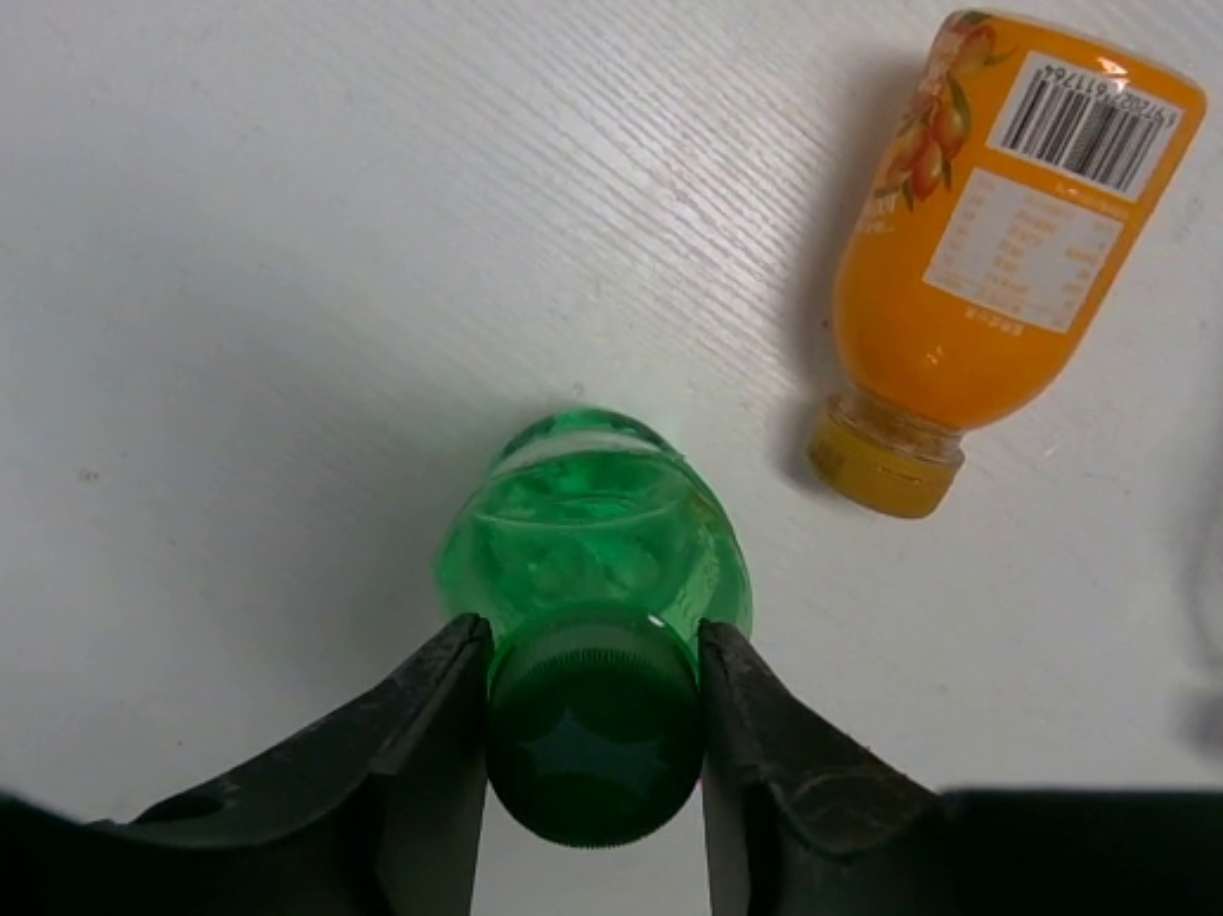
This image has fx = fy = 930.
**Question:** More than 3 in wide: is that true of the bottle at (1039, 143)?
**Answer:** no

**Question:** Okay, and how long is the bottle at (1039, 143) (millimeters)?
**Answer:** roughly 114 mm

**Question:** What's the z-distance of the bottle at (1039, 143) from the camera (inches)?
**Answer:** roughly 7.6 in

